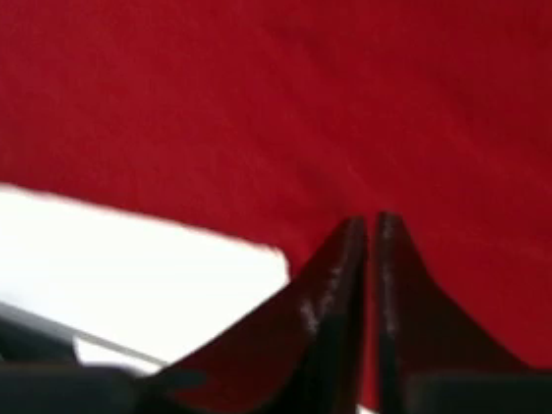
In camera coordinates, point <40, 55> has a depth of 0.408 meters.
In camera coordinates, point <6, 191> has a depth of 0.509 meters.
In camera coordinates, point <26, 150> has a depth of 0.464 meters.
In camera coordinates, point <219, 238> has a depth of 0.419 meters.
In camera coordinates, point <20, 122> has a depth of 0.452 meters.
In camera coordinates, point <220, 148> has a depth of 0.374 meters.
